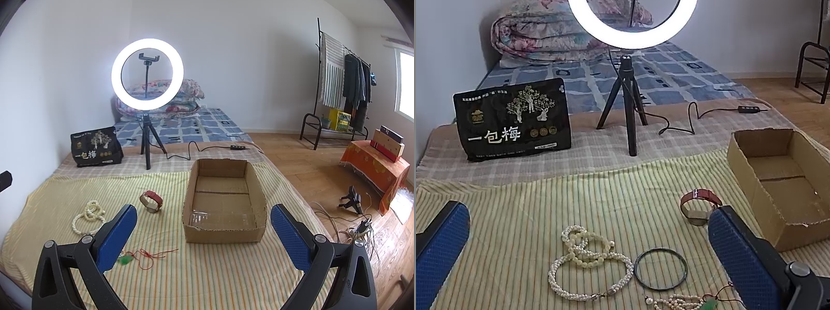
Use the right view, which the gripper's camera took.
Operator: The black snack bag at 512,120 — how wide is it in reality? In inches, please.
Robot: about 5.8 inches
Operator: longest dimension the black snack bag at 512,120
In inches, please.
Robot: about 9.3 inches
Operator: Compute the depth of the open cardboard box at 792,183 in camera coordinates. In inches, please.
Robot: about 17.2 inches
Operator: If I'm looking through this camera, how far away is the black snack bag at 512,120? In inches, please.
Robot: about 23.0 inches
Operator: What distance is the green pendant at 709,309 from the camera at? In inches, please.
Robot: about 10.6 inches
